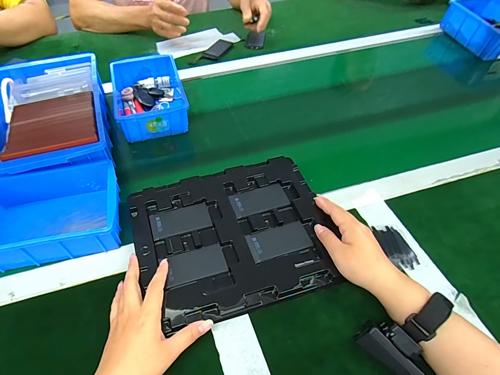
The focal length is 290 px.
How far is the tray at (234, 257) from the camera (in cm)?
41.1
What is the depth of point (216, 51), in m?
0.742
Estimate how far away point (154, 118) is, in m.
0.557
